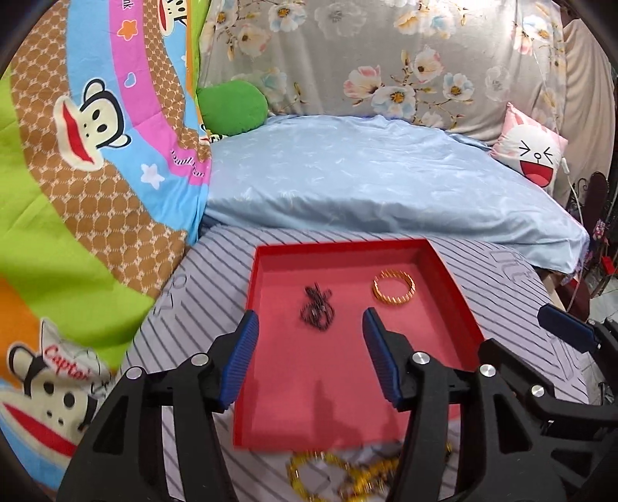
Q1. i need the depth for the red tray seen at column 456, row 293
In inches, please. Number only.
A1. 9.4

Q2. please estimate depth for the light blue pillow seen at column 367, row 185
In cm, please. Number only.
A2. 47.2

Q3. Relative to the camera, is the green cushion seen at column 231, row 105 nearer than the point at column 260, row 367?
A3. no

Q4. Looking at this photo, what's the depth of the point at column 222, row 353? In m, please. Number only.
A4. 0.081

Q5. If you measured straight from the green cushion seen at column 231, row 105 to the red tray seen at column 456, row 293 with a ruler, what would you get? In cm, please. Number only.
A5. 100.3

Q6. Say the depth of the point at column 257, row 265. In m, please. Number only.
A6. 0.294

